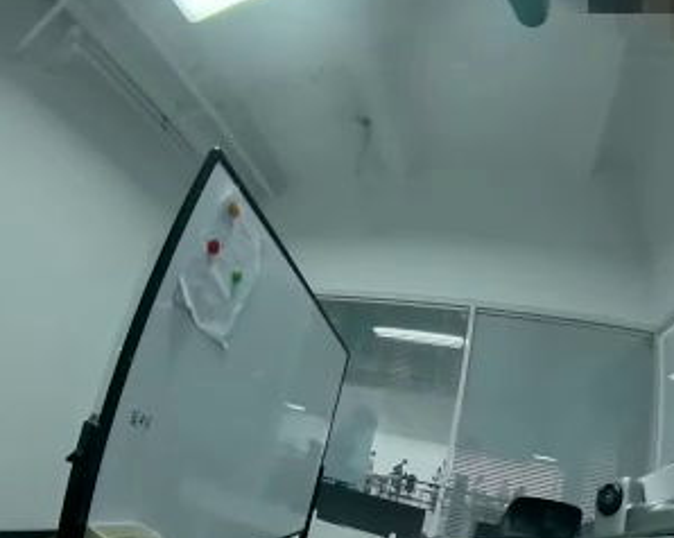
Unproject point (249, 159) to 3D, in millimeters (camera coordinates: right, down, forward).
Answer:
(-762, -1011, 3146)

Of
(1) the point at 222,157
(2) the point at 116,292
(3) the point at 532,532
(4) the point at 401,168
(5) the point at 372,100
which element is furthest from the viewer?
(4) the point at 401,168

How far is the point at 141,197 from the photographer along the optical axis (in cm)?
263.7

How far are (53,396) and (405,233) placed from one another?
9.282ft

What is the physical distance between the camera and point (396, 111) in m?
2.72

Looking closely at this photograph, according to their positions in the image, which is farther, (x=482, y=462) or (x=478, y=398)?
(x=478, y=398)

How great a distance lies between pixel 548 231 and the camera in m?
2.43

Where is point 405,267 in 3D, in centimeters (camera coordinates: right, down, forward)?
(51.0, -1.9, 258.4)

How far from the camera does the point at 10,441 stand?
1.42 m

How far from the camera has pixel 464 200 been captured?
9.127ft

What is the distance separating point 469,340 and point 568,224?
4.034 ft

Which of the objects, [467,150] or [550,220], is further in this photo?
[467,150]

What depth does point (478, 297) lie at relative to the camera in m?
2.29

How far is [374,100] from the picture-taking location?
105.41 inches

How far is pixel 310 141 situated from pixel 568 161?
211.1cm

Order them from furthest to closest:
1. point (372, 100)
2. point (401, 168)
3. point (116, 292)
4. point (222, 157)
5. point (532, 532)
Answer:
point (401, 168) > point (372, 100) > point (116, 292) > point (532, 532) > point (222, 157)

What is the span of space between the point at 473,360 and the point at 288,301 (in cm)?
153.6

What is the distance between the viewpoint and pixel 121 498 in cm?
42.7

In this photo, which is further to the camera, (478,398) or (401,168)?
(401,168)

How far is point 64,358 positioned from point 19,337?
347 mm

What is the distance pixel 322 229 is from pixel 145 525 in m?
2.73

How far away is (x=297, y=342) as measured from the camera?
110.2 centimetres

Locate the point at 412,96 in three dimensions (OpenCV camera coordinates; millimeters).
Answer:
(551, -1304, 2581)
